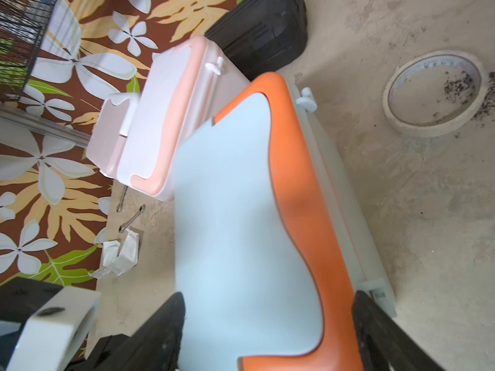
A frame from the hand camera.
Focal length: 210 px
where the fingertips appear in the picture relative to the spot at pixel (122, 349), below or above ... above
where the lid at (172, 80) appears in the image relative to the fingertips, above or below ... above
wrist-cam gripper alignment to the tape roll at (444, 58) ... right by 19.8 centimetres; up by 10.2 centimetres
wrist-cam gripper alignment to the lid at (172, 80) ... left by 13.3 centimetres; up by 8.0 centimetres
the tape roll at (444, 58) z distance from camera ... 23.3 centimetres
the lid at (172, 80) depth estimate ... 28.9 centimetres
